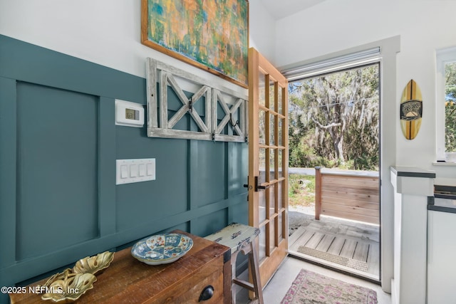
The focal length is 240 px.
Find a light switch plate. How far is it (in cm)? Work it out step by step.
Location: (135, 170)
Edge pixels: (115, 173), (154, 168)
Apparent span = sqrt((154 - 115)**2 + (173 - 168)**2) = 39 px
Real span ~ 16.5 cm
Distance from the camera = focal length * real span / apparent span = 240 * 16.5 / 39 = 101.5 cm
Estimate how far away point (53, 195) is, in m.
0.843
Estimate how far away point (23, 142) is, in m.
0.794
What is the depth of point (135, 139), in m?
1.024
